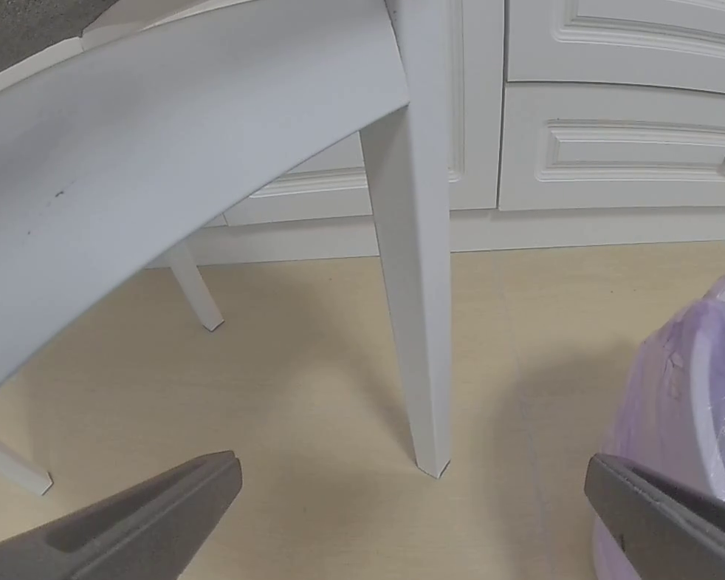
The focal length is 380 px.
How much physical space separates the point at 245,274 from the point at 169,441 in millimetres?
292

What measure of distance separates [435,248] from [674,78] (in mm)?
442

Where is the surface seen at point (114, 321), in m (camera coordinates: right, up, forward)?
(-0.425, -0.056, 0.600)

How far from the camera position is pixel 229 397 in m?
0.46

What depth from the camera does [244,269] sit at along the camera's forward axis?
0.64 metres

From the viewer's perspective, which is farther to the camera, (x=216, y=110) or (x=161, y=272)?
(x=161, y=272)

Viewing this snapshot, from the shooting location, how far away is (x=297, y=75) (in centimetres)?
7.8

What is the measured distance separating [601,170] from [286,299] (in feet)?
1.59

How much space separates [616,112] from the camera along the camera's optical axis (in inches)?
14.98

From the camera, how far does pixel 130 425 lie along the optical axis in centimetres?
44.9

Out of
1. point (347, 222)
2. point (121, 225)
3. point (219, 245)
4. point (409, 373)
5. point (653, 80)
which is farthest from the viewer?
point (219, 245)

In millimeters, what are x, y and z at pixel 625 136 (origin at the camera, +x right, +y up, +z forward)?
(336, 198, 401)

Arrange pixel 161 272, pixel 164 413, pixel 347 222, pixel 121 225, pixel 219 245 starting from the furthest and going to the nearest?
1. pixel 161 272
2. pixel 219 245
3. pixel 347 222
4. pixel 164 413
5. pixel 121 225

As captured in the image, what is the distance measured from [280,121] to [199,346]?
513 mm

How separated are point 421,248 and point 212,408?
15.60 inches

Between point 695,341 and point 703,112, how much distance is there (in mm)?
433

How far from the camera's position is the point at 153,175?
61mm

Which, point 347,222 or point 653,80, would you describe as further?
point 347,222

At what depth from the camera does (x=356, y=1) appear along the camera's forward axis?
8.6 centimetres

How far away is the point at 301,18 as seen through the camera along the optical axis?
0.08 m

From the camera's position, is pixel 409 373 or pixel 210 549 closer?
pixel 409 373

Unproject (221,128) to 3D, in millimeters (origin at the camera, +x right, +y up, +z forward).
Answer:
(-27, 30, 68)

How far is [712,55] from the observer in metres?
0.29
